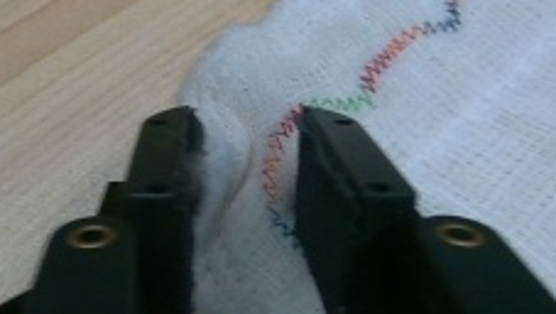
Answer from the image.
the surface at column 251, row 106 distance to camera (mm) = 107
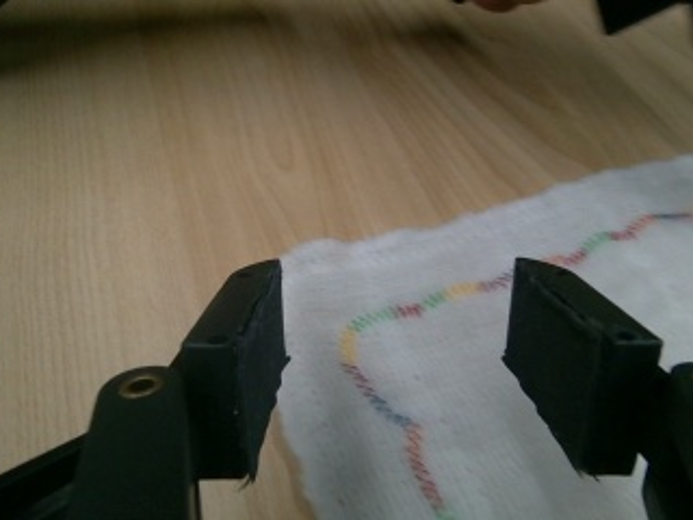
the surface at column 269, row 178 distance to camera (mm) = 182
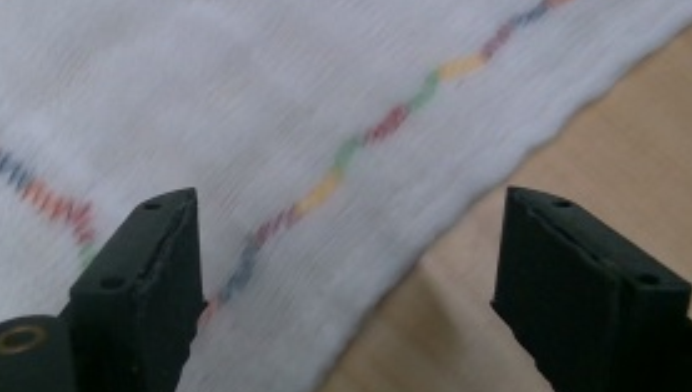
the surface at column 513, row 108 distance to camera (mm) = 142
